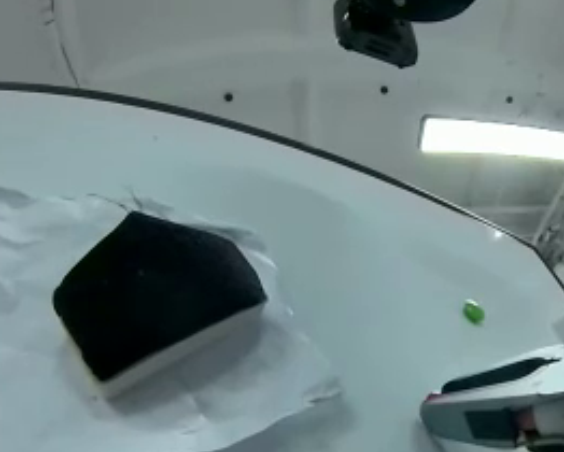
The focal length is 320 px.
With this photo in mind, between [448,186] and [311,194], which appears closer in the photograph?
[311,194]

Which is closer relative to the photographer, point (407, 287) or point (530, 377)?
point (530, 377)

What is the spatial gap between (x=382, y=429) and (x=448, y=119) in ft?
6.044

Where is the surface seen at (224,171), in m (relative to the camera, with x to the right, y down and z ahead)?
(-0.062, -0.060, 0.379)

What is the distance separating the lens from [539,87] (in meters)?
2.234

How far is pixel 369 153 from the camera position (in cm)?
271.3

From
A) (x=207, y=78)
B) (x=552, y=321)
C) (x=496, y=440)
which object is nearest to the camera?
(x=496, y=440)

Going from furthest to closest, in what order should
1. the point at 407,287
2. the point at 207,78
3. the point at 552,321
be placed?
1. the point at 207,78
2. the point at 552,321
3. the point at 407,287

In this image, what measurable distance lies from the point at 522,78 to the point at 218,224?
3015mm

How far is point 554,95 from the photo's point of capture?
224.2cm

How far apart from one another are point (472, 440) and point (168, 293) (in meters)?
0.197

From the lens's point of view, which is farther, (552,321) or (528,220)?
(528,220)

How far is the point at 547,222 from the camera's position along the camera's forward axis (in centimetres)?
245.6

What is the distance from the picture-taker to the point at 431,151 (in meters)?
1.756

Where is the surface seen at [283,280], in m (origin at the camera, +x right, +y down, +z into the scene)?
(0.000, 0.043, 0.264)

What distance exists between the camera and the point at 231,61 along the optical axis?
2.328m

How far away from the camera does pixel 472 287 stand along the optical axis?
367 mm

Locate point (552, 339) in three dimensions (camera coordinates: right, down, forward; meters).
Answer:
(0.391, 0.145, 0.346)

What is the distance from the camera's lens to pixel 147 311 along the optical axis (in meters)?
0.166

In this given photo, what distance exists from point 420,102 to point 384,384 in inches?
105.78

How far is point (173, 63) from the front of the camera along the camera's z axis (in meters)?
2.297

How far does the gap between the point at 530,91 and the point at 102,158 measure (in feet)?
10.200

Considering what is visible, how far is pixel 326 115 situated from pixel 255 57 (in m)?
0.648
